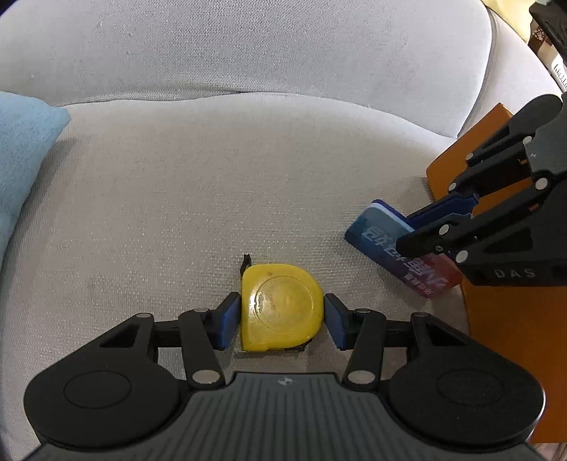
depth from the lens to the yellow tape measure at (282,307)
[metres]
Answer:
0.133 m.
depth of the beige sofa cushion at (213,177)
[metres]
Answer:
0.230 m.
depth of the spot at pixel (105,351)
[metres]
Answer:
0.061 m.
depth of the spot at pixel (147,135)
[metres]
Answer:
0.233 m.
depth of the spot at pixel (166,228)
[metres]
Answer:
0.200 m.
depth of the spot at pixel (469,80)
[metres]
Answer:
0.372 m.
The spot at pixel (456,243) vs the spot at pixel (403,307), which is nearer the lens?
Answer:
The spot at pixel (456,243).
